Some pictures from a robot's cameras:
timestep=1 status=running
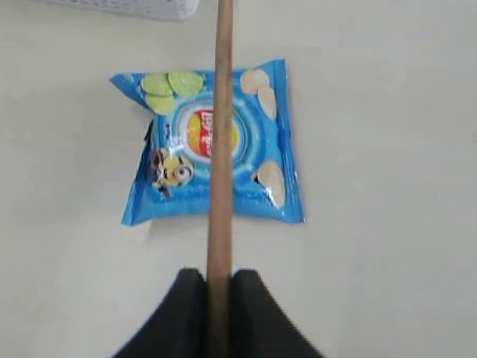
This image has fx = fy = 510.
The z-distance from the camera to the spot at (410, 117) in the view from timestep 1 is 41.5cm.
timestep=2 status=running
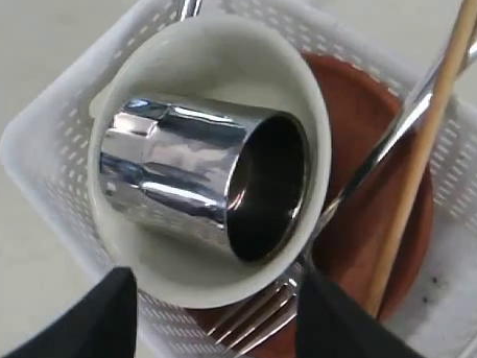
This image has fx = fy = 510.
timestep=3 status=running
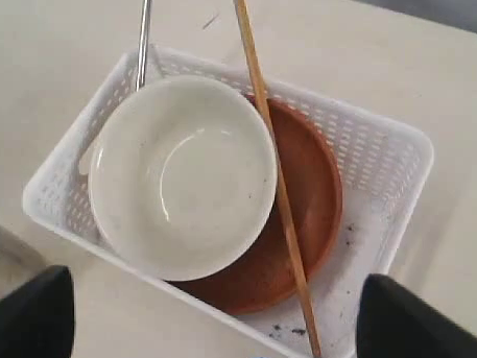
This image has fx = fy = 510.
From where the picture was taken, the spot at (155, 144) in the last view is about 35.5cm away.
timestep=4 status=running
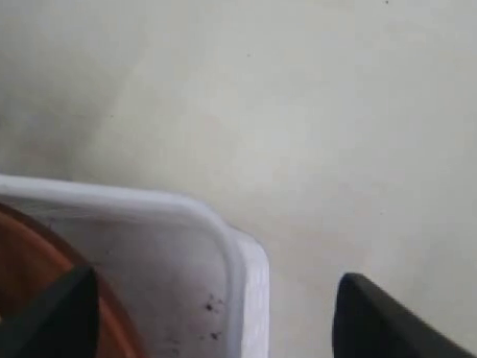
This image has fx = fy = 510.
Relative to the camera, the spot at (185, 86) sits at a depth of 22.9cm.
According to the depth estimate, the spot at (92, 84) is 24.0cm from the camera.
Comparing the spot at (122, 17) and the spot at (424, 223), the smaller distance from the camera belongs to the spot at (424, 223).
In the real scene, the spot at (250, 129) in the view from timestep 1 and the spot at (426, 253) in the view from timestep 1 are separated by 15.7cm, point to point.
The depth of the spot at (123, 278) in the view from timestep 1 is 38.6cm.
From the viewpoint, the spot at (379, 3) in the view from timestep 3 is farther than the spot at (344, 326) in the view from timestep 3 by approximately 50.0cm.
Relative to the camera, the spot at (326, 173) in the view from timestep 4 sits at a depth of 21.1cm.
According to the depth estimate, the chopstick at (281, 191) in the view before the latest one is 31.8cm from the camera.
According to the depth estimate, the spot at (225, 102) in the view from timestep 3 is 31.4cm from the camera.
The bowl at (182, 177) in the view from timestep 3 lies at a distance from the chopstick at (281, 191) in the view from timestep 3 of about 7.7cm.
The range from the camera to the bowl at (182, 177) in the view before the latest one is 35.7cm.
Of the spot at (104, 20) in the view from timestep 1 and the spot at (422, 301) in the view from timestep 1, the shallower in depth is the spot at (422, 301) in the view from timestep 1.
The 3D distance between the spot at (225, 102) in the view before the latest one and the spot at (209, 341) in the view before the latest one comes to 16.3cm.
